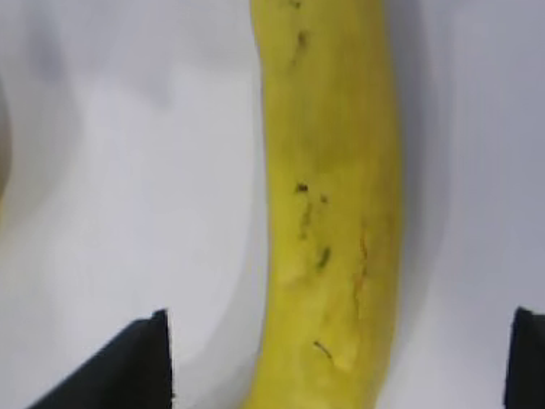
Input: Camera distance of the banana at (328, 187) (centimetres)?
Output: 16.7 cm
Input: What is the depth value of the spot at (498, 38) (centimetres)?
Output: 19.0 cm
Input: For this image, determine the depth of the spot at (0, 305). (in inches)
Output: 8.9 in
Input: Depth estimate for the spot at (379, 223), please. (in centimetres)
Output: 17.0 cm
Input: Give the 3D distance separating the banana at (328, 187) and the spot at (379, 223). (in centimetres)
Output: 1.6 cm
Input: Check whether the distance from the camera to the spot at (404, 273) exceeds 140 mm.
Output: Yes
